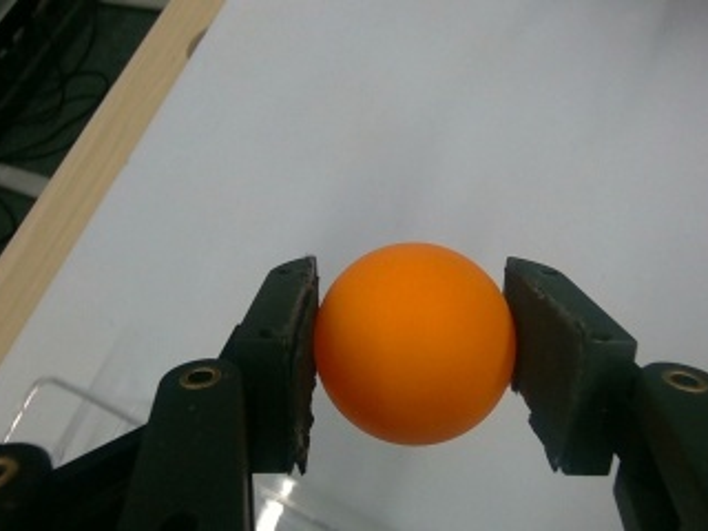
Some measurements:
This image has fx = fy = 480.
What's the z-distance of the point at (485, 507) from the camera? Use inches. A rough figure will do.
9 in
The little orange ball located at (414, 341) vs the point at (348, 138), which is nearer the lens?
the little orange ball located at (414, 341)
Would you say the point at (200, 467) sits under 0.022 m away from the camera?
no
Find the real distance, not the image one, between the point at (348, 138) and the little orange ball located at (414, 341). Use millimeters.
301 mm
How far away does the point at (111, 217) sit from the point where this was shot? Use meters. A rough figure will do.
0.39 m
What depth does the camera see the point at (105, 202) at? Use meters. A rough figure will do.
0.39 m
